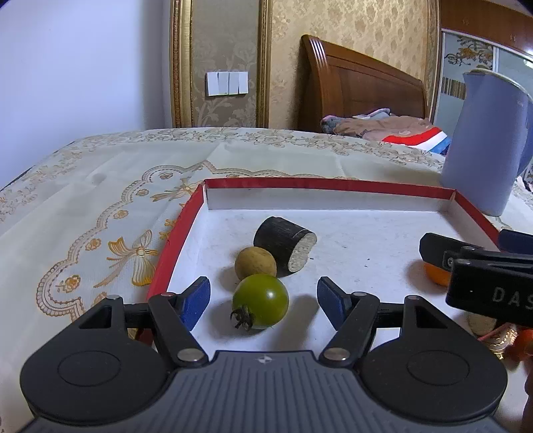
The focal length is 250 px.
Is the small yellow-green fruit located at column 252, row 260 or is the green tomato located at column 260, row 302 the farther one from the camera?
the small yellow-green fruit
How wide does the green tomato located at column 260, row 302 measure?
around 3.2cm
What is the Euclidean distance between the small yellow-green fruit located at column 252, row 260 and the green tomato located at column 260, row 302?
around 3.8cm
